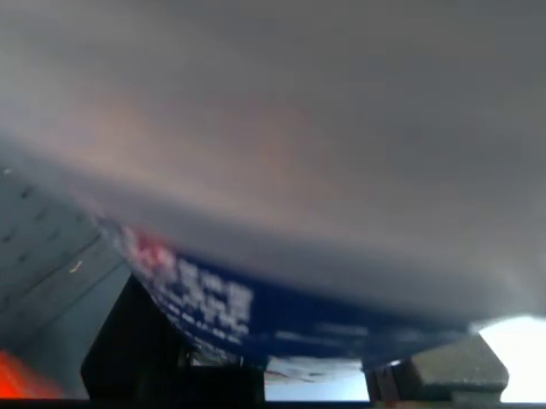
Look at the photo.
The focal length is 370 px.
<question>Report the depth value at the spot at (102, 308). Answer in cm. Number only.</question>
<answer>31.8</answer>
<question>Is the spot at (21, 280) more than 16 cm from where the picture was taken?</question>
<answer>yep</answer>
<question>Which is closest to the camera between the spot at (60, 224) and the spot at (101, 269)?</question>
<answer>spot at (60, 224)</answer>
